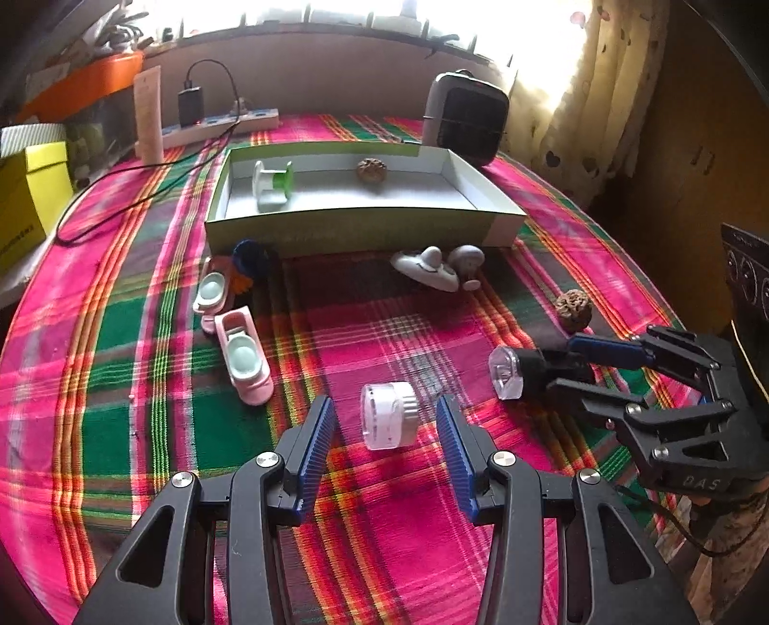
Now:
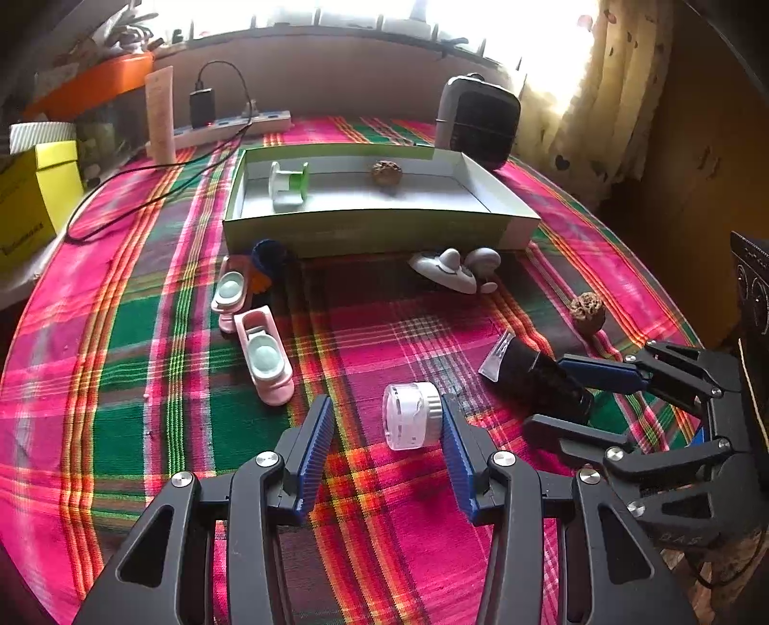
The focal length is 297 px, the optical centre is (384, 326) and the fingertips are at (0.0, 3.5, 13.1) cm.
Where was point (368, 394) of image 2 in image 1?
[347, 394]
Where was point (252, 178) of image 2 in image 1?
[237, 177]
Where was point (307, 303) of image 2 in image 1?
[289, 303]
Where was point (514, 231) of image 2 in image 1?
[500, 228]
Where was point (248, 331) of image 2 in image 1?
[228, 332]
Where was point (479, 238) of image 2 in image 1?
[464, 235]
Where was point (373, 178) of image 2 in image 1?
[358, 176]
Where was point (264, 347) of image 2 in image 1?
[242, 348]
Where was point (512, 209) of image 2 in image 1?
[498, 206]
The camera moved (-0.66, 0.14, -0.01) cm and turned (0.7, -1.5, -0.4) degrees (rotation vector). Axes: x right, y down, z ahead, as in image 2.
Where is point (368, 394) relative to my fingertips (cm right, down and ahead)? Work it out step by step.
In image 1: (347, 394)
Lens distortion: small
With the camera's turn undone = (347, 394) rotated by (-0.7, 1.5, 0.4) degrees = (354, 397)
Shift in x = 354 - 368 = -14 px
Pixels from centre = 354 - 384 = -30 px
Depth = (focal length * move right - pixels from centre * move ahead) / shift = (297 * (-0.66) - (-30) * (-0.01)) / (-14) = (-196.02 - 0.3) / (-14) = -196.32 / (-14) = 14.0 cm
Right of the camera = (x - centre x) * depth / focal length = (368 - 384) * 14.0 / 297 = -0.8 cm
Down from the camera = (y - centre y) * depth / focal length = (394 - 326) * 14.0 / 297 = 3.2 cm
From the fingertips = (right, down, depth) - fingertips = (-0.8, 3.2, 14.0) - (0.0, 3.5, 13.1) = (-0.8, -0.3, 0.9) cm
Between the fingers? maybe
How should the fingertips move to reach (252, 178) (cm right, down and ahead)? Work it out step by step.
In image 1: (237, 177)
Lens distortion: too large to triangulate
Estimated depth ≈ 25.0 cm
Right of the camera ≈ -13.2 cm
Down from the camera ≈ -14.9 cm
From the fingertips = (right, down, depth) - fingertips = (-13.2, -14.9, 25.0) - (0.0, 3.5, 13.1) = (-13.2, -18.4, 11.9) cm
Between the fingers? no
